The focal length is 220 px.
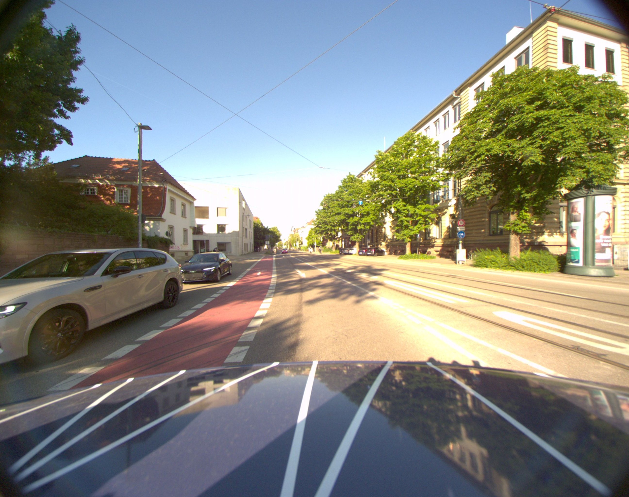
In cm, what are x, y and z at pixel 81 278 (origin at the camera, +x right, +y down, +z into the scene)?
(-517, 60, 487)

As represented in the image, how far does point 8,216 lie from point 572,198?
2801 cm

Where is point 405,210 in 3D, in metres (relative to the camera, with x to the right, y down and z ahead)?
(10.71, -4.84, 26.25)

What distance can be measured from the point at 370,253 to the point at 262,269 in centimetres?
2351

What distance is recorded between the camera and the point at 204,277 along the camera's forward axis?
9.77 metres

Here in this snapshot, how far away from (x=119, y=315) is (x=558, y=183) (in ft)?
58.5

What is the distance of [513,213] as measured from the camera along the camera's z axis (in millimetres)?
14366

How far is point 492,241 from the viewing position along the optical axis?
2142 centimetres

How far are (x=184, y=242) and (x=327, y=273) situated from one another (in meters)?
21.8

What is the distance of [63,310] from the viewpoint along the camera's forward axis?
11.0ft

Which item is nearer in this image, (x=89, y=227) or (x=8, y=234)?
(x=8, y=234)

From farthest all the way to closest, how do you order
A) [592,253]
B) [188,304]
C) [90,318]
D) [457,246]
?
[457,246] → [592,253] → [188,304] → [90,318]

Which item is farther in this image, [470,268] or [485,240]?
[485,240]

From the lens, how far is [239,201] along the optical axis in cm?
4413

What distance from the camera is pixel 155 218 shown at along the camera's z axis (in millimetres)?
20608

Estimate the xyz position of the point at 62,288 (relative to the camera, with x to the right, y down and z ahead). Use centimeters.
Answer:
(-410, 61, 358)

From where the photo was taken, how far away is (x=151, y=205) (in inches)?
827

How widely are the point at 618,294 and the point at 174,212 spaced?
31.4 metres

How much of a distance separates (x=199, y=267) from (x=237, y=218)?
119ft

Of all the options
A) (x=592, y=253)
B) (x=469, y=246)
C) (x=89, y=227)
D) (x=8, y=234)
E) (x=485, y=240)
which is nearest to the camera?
(x=8, y=234)

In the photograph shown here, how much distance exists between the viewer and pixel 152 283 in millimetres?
5416

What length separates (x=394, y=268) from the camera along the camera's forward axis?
53.6 ft

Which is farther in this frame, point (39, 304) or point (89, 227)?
point (89, 227)
